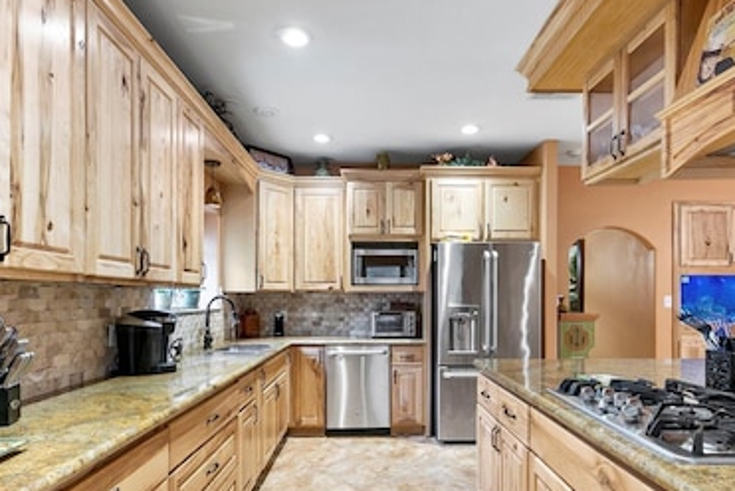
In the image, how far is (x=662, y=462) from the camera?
989 mm

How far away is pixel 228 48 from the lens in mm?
2977

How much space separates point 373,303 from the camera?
16.7 feet

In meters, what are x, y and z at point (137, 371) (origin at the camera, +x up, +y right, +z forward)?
(-0.64, -1.15, 2.41)

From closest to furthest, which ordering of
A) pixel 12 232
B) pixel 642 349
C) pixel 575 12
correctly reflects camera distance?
pixel 12 232 → pixel 575 12 → pixel 642 349

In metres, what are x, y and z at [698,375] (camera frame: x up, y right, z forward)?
(-0.63, 1.57, 2.25)

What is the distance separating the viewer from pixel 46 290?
1985 mm

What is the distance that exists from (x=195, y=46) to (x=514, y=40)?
1.79 meters

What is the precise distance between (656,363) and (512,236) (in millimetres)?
2167

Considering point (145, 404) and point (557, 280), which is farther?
point (557, 280)

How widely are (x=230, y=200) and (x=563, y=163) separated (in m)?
3.58

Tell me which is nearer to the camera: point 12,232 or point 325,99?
point 12,232

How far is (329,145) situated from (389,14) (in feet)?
7.41

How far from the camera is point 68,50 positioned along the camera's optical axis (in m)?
1.72

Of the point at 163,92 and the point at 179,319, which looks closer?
the point at 163,92

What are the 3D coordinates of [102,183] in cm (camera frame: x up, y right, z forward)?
(22, -99, 189)

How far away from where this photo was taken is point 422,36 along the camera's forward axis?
287cm

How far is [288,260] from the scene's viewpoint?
4.76 meters

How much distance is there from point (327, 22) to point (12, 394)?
2224 millimetres

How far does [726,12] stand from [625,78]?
0.63 m

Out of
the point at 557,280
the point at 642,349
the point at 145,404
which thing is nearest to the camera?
the point at 145,404

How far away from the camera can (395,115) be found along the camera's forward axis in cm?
406

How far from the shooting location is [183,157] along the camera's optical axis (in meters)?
2.73
